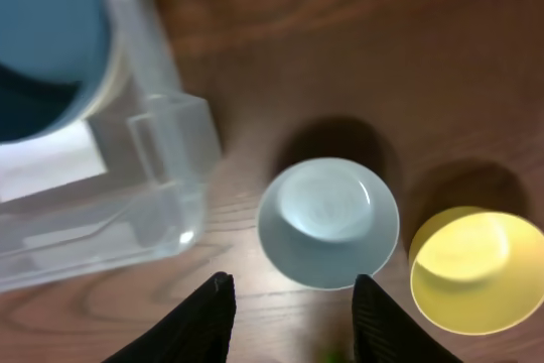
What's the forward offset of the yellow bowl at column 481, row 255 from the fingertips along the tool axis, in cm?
~18.8 cm
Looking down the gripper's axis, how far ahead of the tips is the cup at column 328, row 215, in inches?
~8.1 in
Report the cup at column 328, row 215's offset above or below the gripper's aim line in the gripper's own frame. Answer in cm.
9.3 cm down
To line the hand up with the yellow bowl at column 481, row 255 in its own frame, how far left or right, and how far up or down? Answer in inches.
7.3 in right; 5.0 in down
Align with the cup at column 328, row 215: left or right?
right
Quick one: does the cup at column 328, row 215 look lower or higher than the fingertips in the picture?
higher
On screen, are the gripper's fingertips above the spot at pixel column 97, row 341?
yes
